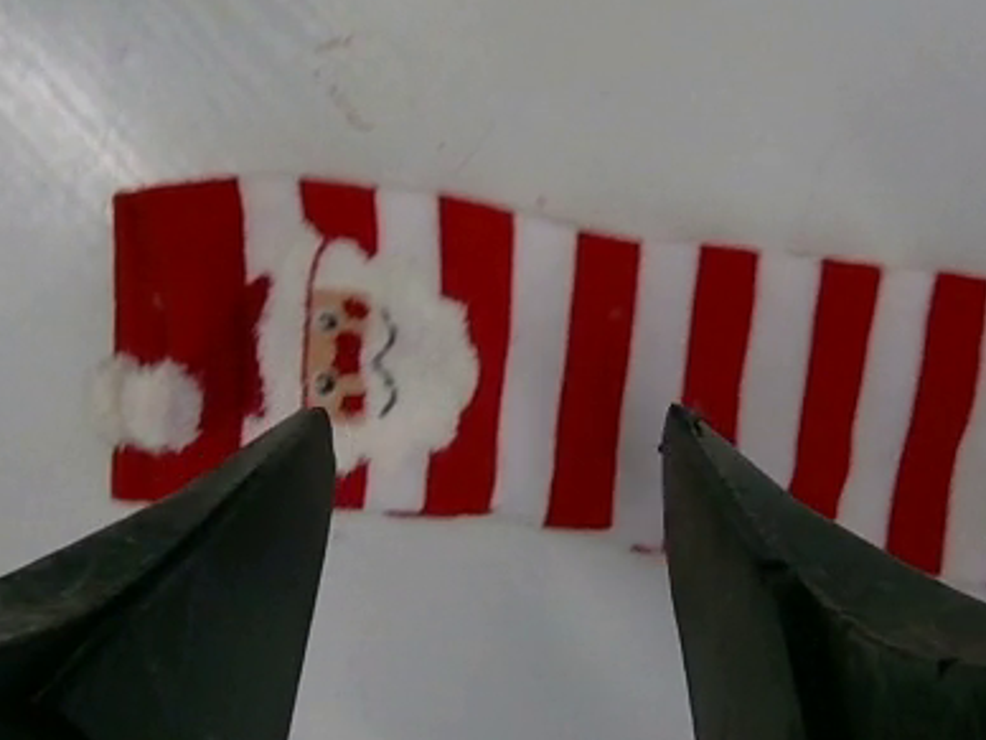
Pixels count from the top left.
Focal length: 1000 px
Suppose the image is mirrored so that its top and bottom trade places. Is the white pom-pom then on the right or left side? left
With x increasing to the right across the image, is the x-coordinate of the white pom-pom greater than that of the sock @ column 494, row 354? no
